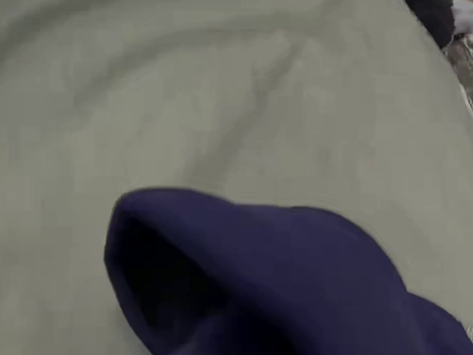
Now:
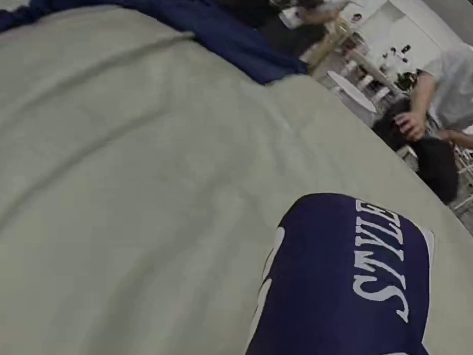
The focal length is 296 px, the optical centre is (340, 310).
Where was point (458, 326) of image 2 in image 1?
[402, 68]
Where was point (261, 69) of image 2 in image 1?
out of view
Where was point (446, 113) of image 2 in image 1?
out of view
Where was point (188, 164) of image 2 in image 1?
out of view
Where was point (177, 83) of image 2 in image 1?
out of view
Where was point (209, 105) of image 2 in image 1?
out of view
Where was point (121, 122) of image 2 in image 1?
out of view
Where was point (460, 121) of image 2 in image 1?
out of view
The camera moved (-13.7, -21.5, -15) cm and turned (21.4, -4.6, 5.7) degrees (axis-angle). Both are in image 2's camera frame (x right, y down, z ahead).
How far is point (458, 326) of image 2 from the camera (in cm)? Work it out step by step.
In image 1: (402, 68)
Lens distortion: too large to triangulate
Estimated depth: about 51.8 cm
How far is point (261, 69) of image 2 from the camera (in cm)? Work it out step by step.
In image 1: out of view, so can't triangulate
Estimated depth: about 48.8 cm
